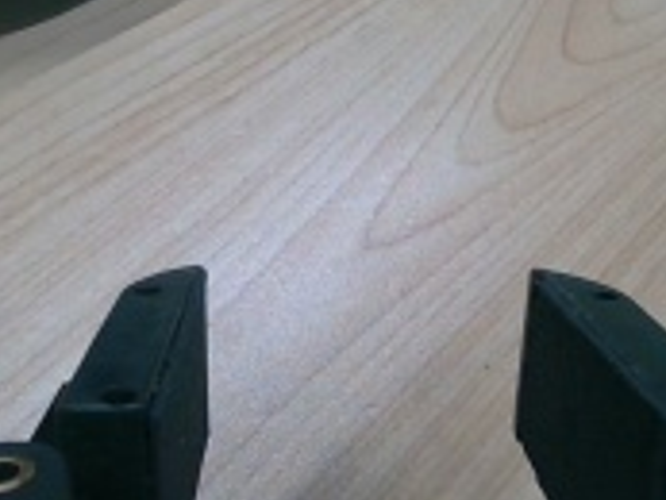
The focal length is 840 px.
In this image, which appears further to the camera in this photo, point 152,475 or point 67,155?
point 67,155

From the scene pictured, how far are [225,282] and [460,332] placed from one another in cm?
4.2

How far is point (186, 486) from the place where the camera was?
3.26 inches

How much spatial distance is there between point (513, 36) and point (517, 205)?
53 mm

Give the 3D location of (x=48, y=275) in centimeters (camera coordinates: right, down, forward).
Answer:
(-5.1, 0.4, 14.5)

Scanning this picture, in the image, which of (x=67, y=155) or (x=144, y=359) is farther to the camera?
(x=67, y=155)

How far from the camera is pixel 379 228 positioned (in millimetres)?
159

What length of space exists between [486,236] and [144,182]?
0.219 feet

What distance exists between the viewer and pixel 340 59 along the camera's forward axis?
0.620 ft

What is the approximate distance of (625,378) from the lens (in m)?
0.076

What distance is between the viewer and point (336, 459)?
13.0 centimetres

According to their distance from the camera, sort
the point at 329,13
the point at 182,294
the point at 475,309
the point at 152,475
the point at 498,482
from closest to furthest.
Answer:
1. the point at 152,475
2. the point at 182,294
3. the point at 498,482
4. the point at 475,309
5. the point at 329,13

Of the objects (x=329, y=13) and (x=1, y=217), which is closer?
(x=1, y=217)

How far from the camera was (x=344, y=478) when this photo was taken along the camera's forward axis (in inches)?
5.03

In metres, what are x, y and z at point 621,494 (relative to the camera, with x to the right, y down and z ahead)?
(0.026, 0.022, 0.077)

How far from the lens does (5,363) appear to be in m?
0.134

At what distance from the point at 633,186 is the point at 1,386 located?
4.99 inches

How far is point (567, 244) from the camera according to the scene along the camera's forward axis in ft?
0.531

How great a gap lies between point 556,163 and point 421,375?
6.0 centimetres

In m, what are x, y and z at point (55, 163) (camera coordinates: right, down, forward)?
(-0.055, -0.017, 0.162)

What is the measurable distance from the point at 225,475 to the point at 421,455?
0.031 m

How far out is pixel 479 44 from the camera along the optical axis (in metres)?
0.197

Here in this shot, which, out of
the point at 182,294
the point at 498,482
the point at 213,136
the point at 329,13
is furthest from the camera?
the point at 329,13
